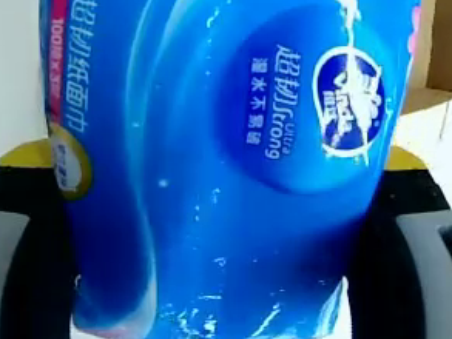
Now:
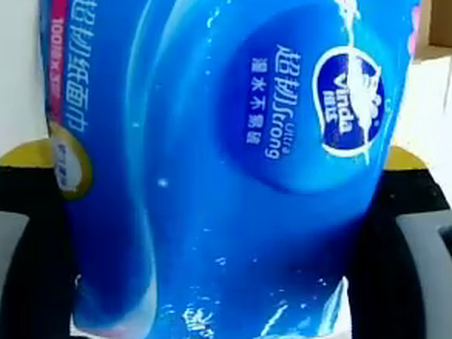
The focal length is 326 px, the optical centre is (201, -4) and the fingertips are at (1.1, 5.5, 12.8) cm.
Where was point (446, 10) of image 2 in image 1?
[447, 51]
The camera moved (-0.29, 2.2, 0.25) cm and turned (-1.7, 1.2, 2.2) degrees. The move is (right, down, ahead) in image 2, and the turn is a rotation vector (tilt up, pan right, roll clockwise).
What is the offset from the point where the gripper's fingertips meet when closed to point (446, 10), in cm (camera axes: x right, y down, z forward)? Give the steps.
Same point in image 1: (447, 51)
Lens distortion: too large to triangulate
Estimated depth ≈ 23.0 cm
Right of the camera ≈ 21.9 cm
Down from the camera ≈ 1.3 cm
From the fingertips = (right, down, depth) − fingertips = (21.9, 1.3, 23.0) − (1.1, 5.5, 12.8) = (20.8, -4.2, 10.2) cm
If I closed now, would that point be between the fingertips? no
